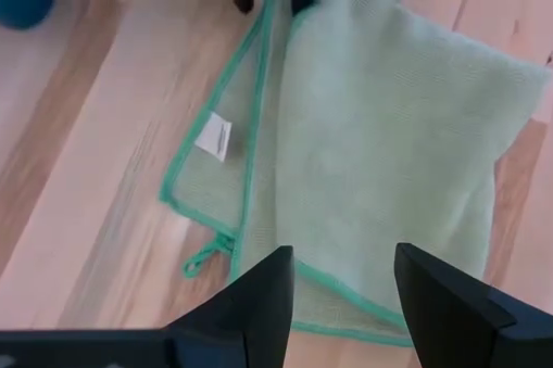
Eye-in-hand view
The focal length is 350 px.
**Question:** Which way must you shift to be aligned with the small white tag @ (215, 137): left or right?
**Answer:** Left, I think.

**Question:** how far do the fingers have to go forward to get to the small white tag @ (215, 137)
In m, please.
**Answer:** 0.14 m or so.

